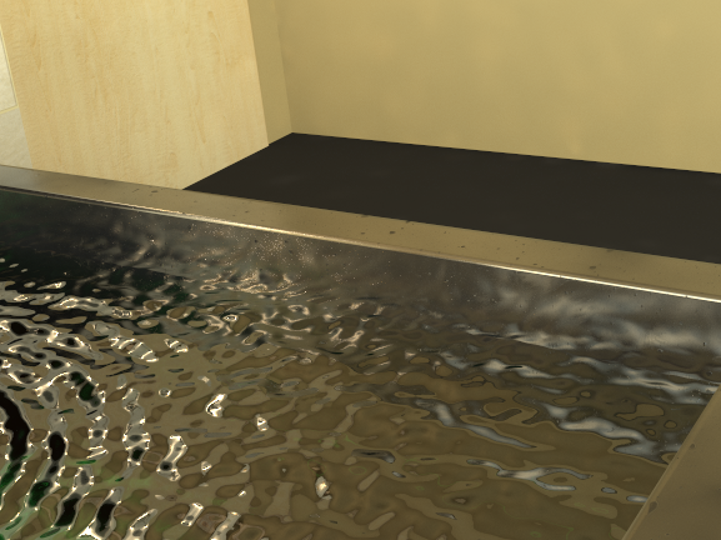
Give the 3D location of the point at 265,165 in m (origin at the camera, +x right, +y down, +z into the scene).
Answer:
(-0.38, -0.42, 4.40)

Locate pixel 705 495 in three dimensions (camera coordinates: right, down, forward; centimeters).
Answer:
(30, 20, 98)

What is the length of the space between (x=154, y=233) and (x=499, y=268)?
0.64 metres

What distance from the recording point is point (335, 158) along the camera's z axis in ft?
14.4

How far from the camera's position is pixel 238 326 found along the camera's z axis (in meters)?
1.66

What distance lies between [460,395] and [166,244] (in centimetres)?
65

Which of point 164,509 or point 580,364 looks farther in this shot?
point 580,364

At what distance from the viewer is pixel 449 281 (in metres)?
1.54

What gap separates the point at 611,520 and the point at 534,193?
8.93 ft

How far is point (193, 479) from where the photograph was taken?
1.31 meters

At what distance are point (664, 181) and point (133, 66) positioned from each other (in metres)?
1.91

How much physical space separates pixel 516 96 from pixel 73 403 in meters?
2.88

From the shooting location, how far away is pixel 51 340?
169 centimetres

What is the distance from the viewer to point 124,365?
5.20 ft

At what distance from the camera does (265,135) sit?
15.1 feet

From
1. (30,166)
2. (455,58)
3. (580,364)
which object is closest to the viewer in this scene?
(580,364)

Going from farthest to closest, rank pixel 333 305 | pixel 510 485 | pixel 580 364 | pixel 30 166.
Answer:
1. pixel 30 166
2. pixel 333 305
3. pixel 580 364
4. pixel 510 485

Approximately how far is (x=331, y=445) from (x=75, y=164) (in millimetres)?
2696

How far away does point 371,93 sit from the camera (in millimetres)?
4458

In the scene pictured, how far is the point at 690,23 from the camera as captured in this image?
3612 millimetres

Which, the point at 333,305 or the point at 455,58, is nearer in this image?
the point at 333,305

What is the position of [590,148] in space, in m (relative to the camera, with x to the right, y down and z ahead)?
(0.84, -0.45, 4.01)

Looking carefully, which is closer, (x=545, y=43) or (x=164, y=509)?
(x=164, y=509)
